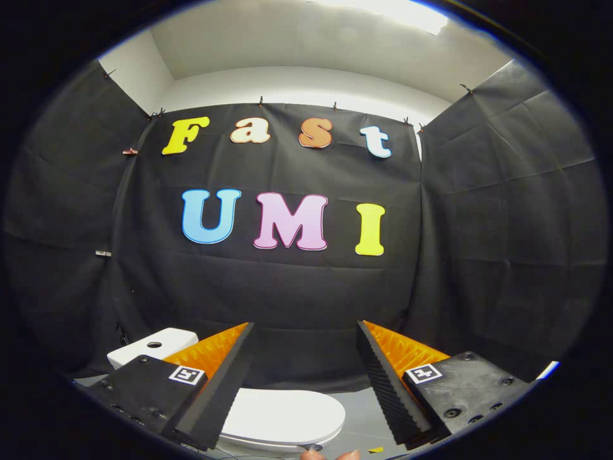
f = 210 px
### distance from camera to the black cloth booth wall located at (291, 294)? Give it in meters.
0.952

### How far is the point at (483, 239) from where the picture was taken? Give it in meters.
0.627

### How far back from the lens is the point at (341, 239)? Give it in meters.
1.009

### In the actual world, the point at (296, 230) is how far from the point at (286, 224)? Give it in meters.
0.059

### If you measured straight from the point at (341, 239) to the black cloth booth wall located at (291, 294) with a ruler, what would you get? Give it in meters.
0.397

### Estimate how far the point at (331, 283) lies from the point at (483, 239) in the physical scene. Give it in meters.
0.762

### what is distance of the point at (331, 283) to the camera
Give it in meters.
0.973

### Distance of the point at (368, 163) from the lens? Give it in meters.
1.096

